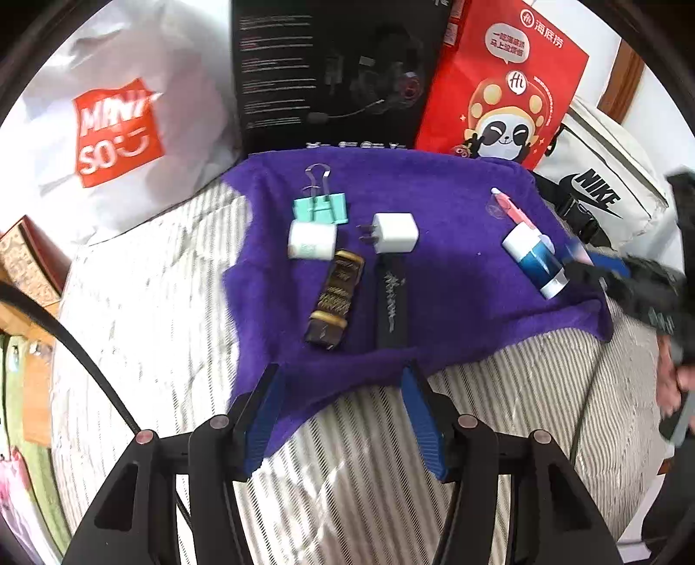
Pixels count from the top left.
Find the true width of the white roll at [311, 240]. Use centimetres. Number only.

3.3

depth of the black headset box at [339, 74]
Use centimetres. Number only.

18.8

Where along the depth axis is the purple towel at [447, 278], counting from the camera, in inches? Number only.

8.2

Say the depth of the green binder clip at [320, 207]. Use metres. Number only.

0.209

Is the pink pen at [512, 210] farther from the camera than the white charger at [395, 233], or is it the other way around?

pink pen

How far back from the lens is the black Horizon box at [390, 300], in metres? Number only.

0.179

